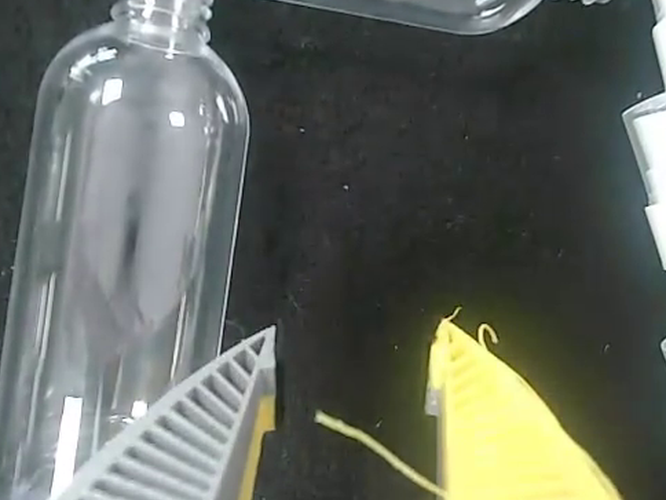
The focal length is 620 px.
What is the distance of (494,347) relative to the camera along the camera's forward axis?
158mm

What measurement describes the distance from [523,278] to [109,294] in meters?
0.100

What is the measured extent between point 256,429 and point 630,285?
4.19 inches

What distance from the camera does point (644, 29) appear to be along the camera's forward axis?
16.4 centimetres

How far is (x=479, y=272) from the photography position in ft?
0.522

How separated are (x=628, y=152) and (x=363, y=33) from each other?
75 mm

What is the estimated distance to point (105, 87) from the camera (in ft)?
0.399

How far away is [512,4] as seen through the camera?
0.132 metres

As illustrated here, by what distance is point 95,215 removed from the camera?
0.400 feet

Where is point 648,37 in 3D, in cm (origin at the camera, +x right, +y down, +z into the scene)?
(8.3, -5.6, 16.4)

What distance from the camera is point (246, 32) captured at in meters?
0.158

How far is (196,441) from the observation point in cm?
9.7

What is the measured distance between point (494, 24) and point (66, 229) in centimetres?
9.8

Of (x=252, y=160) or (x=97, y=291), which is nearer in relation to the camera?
(x=97, y=291)

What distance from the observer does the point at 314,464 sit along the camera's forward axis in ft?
0.508

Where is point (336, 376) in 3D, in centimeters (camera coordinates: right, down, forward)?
(0.1, 3.2, 15.6)

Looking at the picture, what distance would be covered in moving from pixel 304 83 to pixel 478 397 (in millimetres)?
90

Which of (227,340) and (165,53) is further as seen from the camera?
(227,340)

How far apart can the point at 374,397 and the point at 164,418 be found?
0.223ft

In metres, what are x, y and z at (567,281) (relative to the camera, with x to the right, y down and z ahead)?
(0.061, 0.008, 0.160)

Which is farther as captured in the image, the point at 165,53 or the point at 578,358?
the point at 578,358
